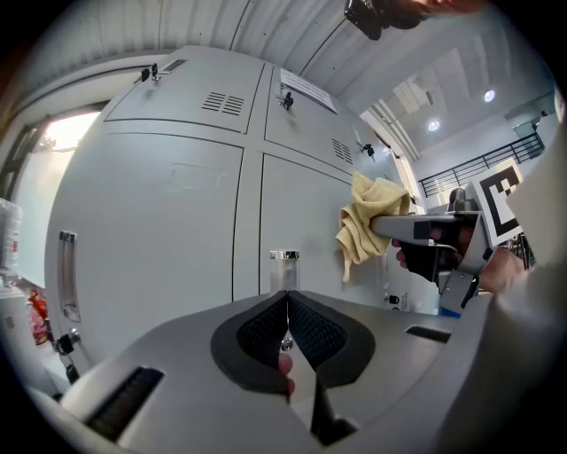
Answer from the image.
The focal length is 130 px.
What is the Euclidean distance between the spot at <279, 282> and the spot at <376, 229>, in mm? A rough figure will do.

143 millimeters

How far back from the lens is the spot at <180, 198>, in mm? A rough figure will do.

127 millimeters

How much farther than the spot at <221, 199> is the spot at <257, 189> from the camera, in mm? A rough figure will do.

24 millimeters

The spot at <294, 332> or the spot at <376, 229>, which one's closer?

The spot at <294, 332>

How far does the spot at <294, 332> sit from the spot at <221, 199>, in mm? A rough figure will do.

155 millimeters

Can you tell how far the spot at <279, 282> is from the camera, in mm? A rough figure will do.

161 millimeters

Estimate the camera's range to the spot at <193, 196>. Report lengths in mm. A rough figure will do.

134 millimeters

